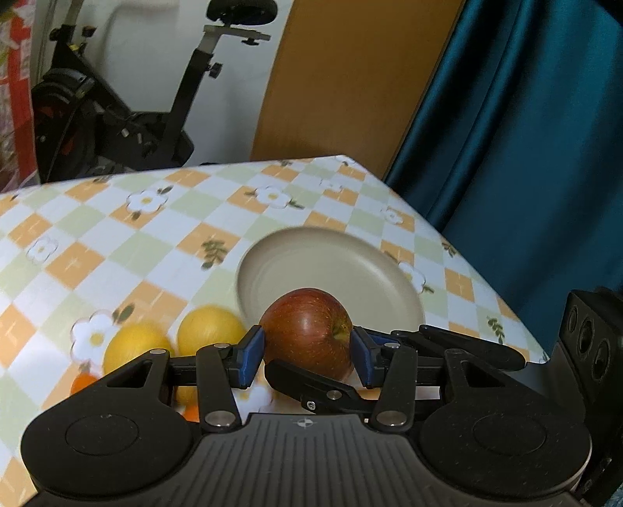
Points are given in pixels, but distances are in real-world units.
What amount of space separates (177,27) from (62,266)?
3.593 feet

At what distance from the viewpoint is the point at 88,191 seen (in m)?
0.321

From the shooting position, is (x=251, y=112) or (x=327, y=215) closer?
(x=327, y=215)

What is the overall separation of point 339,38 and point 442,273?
468 mm

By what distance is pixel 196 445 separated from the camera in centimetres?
5.1

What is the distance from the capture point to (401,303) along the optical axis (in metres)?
0.318

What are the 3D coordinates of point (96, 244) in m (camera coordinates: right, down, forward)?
(-0.236, -0.021, 0.266)

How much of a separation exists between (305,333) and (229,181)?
34.1 centimetres

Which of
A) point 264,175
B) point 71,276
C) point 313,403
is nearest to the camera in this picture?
point 313,403

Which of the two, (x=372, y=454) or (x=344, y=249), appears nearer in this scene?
(x=372, y=454)

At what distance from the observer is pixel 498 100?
0.404 meters

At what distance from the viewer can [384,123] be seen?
0.567 m

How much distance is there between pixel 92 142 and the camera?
0.801m

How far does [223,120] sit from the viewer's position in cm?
108.9

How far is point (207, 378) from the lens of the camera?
79 mm

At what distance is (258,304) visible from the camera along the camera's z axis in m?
0.272

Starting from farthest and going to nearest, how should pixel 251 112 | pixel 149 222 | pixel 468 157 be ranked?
pixel 251 112, pixel 468 157, pixel 149 222

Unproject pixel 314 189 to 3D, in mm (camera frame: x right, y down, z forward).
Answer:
(11, -121, 472)

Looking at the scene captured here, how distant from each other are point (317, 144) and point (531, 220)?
1.508 feet

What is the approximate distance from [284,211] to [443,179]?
40.8 cm

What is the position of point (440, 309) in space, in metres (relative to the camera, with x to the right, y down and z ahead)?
(0.175, 0.060, 0.351)

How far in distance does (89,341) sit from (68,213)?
0.200 m

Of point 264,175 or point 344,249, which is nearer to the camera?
point 344,249
